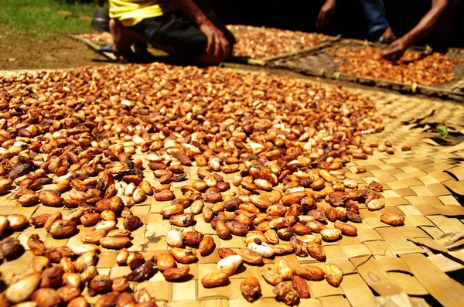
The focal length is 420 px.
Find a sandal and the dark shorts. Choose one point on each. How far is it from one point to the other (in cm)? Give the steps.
Sandal: at (112, 52), depth ≈ 188.5 cm
Dark shorts: at (175, 34), depth ≈ 182.1 cm
Gap across the image ≈ 29.5 cm
Depth gap = 188.5 - 182.1 = 6.4 cm
Distance = √(gap across the image² + depth gap²) = √(29.5² + 6.4²) = 30.2 cm
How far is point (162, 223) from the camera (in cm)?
91.9
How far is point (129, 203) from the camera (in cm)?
94.7
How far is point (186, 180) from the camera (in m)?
1.03
